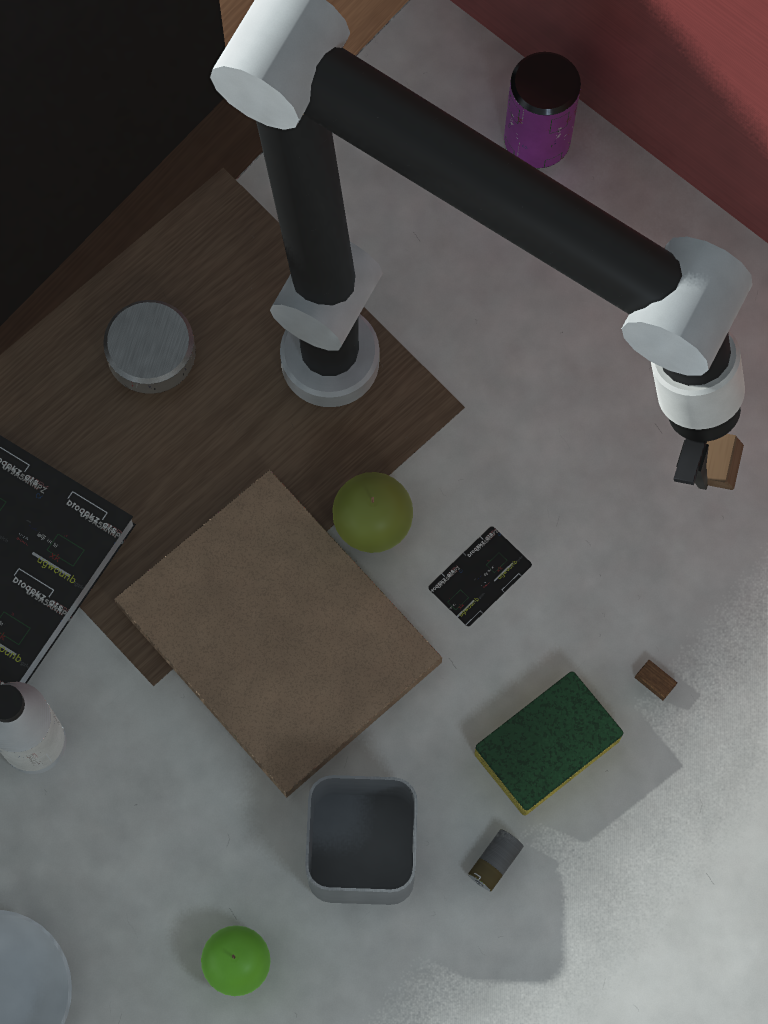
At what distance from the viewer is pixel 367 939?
2.021m

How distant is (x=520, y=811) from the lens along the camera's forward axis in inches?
80.62

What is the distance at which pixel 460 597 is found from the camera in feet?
6.928

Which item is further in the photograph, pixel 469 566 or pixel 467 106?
pixel 467 106

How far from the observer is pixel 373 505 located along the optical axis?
2064 mm

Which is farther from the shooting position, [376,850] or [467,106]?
[467,106]

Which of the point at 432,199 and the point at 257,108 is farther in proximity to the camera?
the point at 432,199

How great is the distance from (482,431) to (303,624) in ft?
0.847

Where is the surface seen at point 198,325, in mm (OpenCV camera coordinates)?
(-178, -179, 2188)

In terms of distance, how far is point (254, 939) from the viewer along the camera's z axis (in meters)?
1.974

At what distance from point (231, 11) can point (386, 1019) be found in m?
1.558

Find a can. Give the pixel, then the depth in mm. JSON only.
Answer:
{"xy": [542, 108], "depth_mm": 2125}

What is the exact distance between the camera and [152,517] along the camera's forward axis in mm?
2132

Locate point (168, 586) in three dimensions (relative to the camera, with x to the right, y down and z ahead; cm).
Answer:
(-19.8, 6.8, 208.9)

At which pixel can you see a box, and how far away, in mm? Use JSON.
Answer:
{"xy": [278, 632], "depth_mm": 2076}

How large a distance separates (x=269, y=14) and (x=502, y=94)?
0.699m

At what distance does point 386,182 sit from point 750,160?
36.0 centimetres

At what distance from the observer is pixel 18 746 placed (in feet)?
6.387

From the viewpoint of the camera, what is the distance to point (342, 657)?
206.9cm
